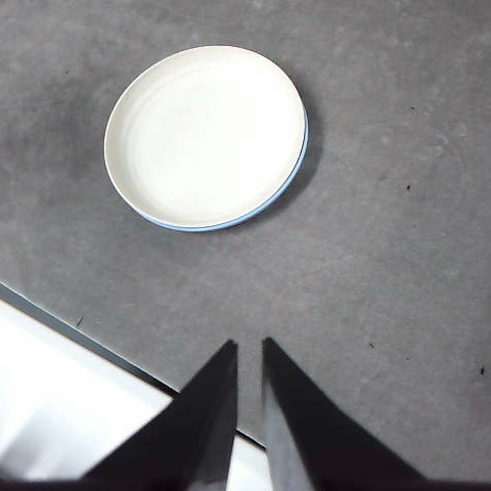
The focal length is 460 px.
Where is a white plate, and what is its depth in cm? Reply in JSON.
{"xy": [206, 136], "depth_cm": 47.8}
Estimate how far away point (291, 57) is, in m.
0.508
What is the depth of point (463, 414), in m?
0.342
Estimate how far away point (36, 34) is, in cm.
61.3
